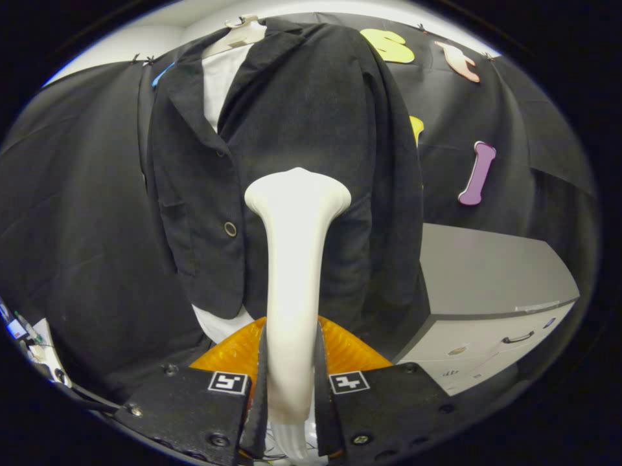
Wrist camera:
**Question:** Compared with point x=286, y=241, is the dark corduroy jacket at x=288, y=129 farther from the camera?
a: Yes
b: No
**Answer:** a

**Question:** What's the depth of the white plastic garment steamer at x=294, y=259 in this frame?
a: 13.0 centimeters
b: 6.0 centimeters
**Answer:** a

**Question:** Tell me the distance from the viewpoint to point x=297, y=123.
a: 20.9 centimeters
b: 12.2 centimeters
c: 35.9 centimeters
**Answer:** a

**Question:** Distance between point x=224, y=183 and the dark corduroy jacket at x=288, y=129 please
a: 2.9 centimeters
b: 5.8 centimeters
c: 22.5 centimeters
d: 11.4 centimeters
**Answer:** d

